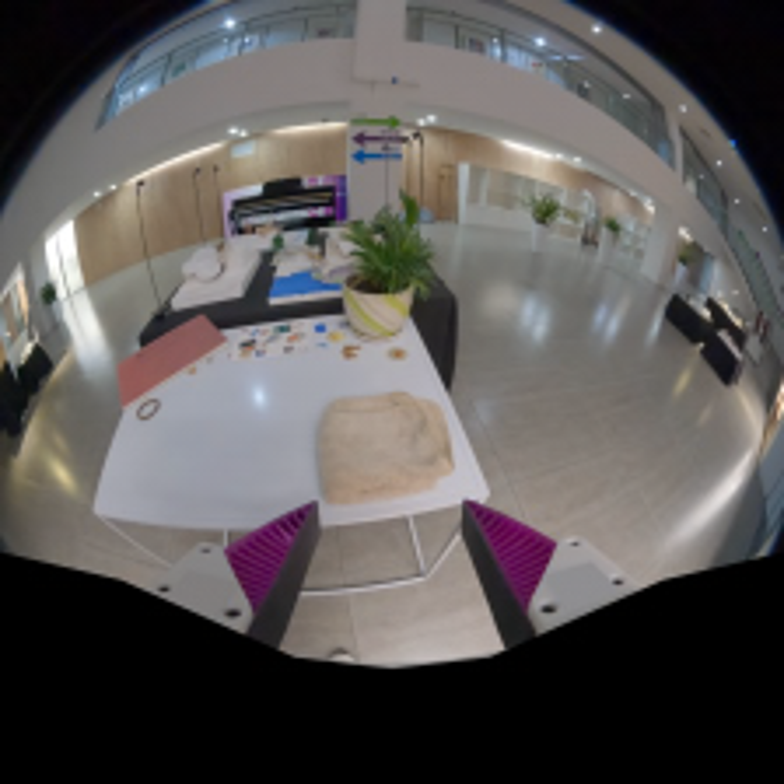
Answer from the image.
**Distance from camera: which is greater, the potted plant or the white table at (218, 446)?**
The potted plant is the more distant one.

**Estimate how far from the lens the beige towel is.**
The camera is 52.4 centimeters from the beige towel.

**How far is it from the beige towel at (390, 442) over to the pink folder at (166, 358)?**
Somewhere around 70.0 centimeters.

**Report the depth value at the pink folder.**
Its depth is about 70.4 centimeters.

